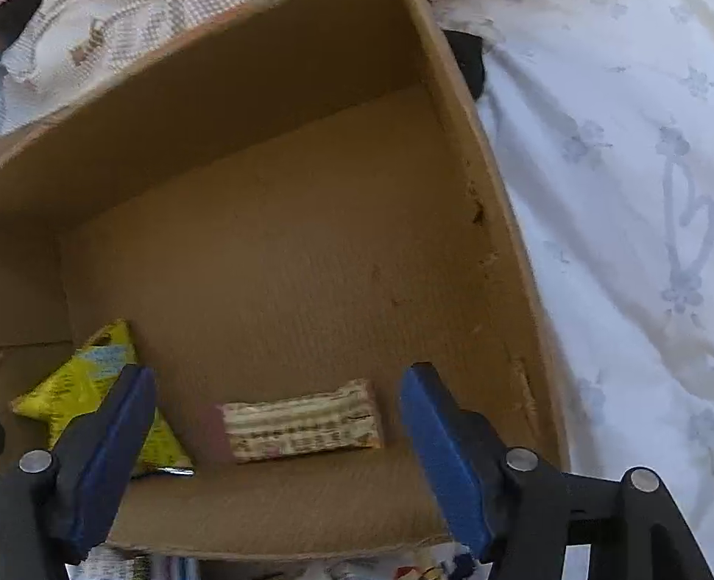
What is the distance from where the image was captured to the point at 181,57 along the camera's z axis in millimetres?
142

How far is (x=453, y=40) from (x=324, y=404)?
0.249 metres

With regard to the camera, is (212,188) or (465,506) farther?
(212,188)

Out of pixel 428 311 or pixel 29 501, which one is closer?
pixel 29 501

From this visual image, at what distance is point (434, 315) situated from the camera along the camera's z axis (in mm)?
218

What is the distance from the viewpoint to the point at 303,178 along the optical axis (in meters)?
0.232

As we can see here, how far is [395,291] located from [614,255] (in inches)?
4.56

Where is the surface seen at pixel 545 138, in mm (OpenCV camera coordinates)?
(112, -84, 237)

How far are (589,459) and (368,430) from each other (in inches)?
4.25

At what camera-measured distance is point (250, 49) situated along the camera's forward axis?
15.1 centimetres

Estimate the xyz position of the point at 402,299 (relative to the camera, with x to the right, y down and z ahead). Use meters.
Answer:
(0.022, 0.005, 0.221)

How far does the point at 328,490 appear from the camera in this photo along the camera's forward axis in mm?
181

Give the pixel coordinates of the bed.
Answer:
(686,178)

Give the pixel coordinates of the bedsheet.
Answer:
(701, 222)

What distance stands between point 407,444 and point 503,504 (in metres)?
0.145

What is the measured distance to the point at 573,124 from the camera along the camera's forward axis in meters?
0.231

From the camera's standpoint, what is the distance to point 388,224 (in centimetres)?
22.4

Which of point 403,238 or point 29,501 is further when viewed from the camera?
point 403,238

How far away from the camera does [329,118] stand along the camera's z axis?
0.749 feet
